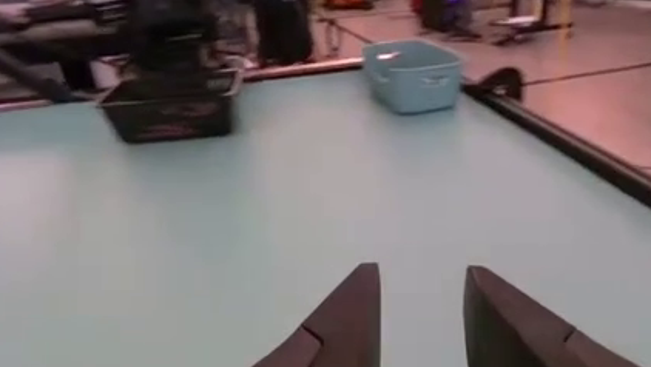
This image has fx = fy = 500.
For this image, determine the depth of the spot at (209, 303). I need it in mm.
321

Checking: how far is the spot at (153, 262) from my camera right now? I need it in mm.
370

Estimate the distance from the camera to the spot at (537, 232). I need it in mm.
342

